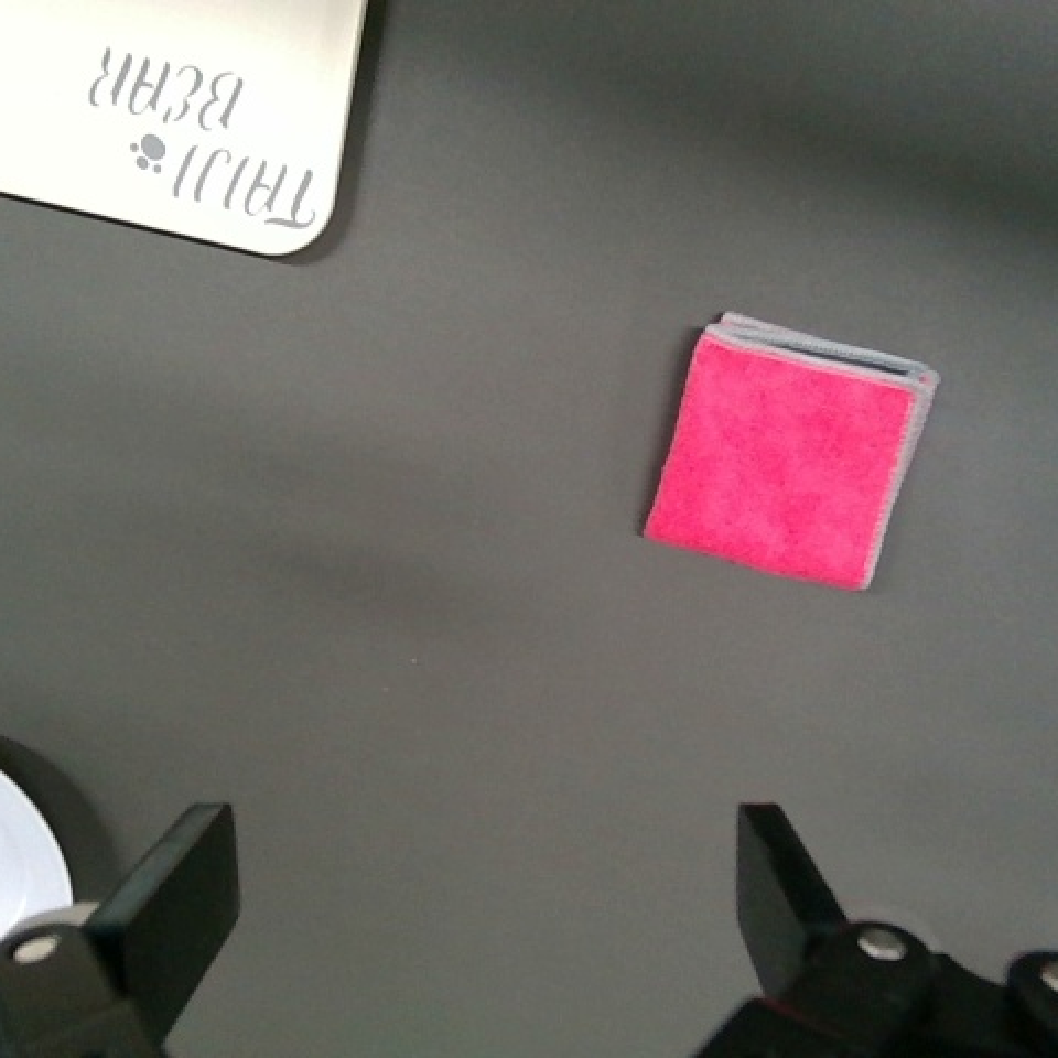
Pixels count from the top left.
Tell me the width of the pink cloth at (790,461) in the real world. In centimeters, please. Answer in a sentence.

The estimated width of the pink cloth at (790,461) is 12.0 cm.

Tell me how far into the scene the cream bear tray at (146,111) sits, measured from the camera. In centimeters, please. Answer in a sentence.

Looking through the camera, the cream bear tray at (146,111) is about 44.7 cm away.

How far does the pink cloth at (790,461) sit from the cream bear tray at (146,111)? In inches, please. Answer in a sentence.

The distance of the cream bear tray at (146,111) from the pink cloth at (790,461) is about 15.2 in.

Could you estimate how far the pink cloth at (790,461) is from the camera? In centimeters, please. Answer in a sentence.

In this image, the depth of the pink cloth at (790,461) is roughly 43.9 cm.

